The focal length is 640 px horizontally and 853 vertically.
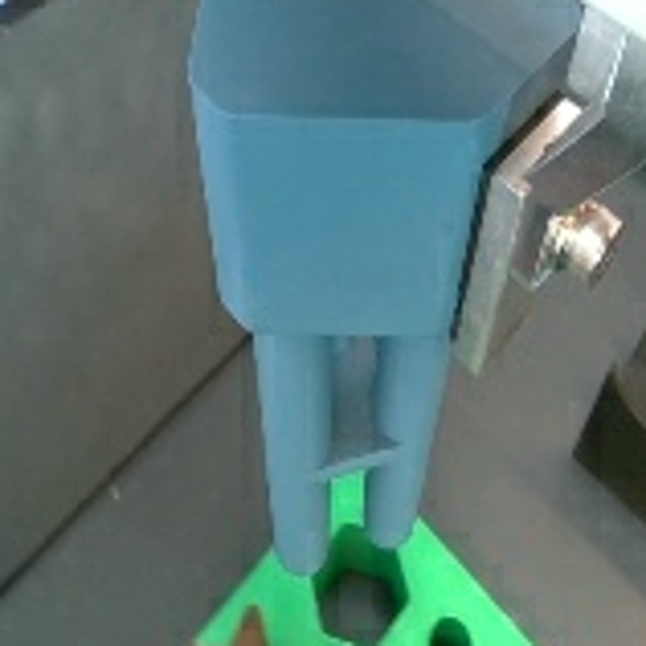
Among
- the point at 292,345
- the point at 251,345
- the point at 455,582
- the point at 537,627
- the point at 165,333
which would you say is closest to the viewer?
the point at 292,345

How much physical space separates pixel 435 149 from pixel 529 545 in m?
0.324

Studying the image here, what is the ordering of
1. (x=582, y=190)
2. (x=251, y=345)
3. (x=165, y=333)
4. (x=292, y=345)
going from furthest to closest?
1. (x=251, y=345)
2. (x=165, y=333)
3. (x=292, y=345)
4. (x=582, y=190)

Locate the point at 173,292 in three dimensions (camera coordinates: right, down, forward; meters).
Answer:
(-0.102, -0.016, 0.439)

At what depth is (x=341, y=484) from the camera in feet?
1.189

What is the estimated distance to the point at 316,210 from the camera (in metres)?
0.127

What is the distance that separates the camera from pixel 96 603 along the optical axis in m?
0.386

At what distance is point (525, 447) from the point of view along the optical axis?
42.5 centimetres

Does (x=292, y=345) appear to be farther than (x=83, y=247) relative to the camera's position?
No

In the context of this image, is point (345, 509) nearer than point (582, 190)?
No

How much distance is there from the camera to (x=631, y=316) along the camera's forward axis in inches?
18.64

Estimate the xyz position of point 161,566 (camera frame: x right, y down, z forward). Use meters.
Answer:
(-0.100, 0.114, 0.396)

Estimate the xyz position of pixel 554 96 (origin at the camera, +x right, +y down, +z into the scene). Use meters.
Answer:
(0.042, -0.031, 0.117)

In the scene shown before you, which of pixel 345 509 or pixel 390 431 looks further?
pixel 345 509

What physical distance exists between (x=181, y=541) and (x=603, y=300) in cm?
33.1

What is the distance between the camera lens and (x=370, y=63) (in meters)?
0.118

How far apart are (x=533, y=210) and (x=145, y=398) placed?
35.5 cm

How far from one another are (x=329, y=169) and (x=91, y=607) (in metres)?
0.336

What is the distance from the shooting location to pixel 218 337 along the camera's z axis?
457 millimetres

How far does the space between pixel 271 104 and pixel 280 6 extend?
18mm

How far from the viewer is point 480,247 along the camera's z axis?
0.131 metres

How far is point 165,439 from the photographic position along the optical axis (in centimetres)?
43.7

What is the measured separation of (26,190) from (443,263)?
0.333m
